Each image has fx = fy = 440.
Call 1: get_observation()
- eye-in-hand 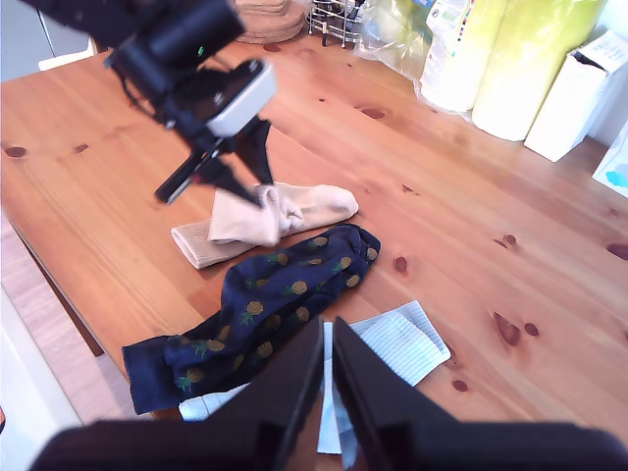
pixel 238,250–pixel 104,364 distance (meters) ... 0.877
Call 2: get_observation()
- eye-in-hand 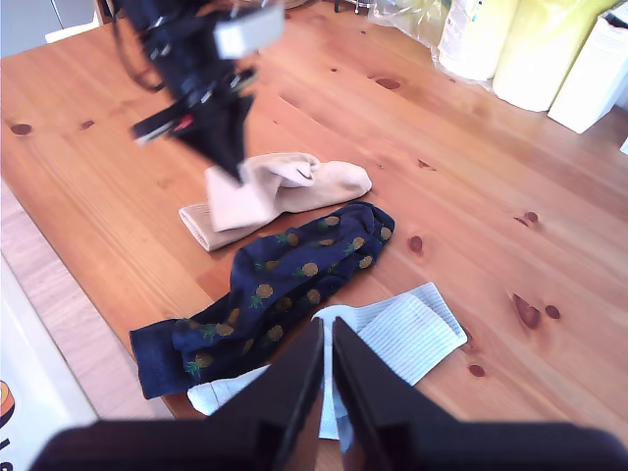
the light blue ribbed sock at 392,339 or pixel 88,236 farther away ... pixel 88,236
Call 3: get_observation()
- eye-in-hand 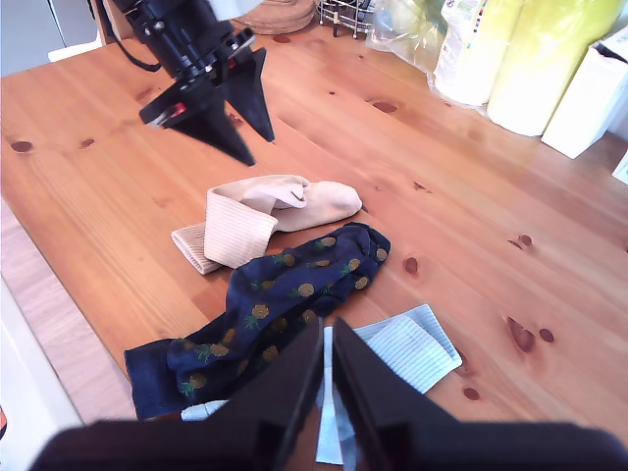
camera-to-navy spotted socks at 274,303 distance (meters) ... 0.410
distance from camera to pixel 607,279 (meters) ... 0.498
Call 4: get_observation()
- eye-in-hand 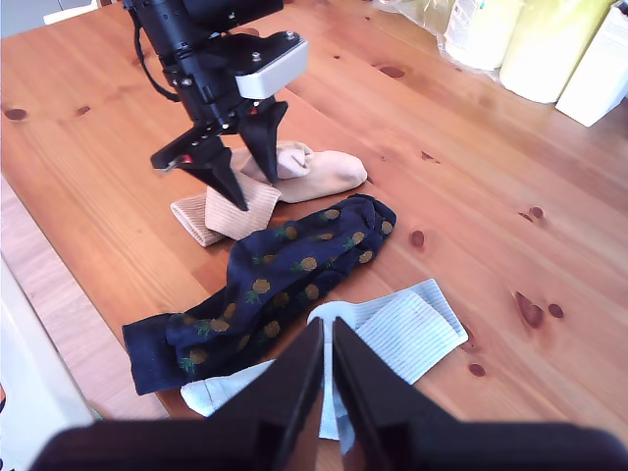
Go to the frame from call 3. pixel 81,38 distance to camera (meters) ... 1.866
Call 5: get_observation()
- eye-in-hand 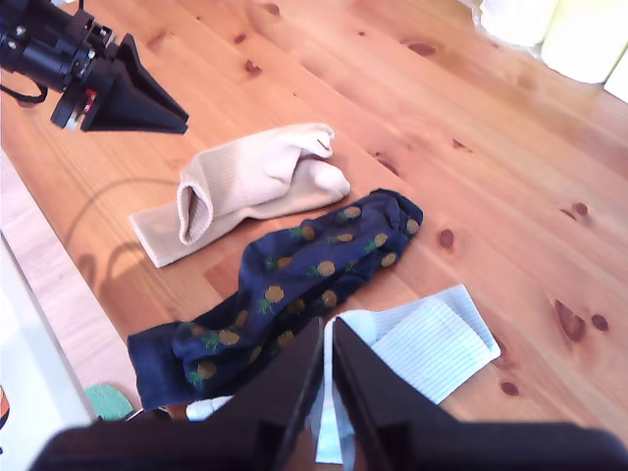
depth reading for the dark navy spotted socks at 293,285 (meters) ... 0.369
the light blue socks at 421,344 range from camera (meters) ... 0.363
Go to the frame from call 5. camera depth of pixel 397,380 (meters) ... 0.093
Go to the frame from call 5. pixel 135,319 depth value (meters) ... 0.396
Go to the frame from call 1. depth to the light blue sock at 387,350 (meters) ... 0.417
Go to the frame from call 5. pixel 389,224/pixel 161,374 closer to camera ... pixel 161,374
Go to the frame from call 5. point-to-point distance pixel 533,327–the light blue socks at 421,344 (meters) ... 0.107
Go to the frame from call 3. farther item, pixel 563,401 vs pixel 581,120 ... pixel 581,120
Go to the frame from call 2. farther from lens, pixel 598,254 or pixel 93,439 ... pixel 598,254
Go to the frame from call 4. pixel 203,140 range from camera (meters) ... 0.375
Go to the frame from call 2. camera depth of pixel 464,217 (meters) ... 0.523
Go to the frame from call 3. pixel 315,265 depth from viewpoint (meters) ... 0.444
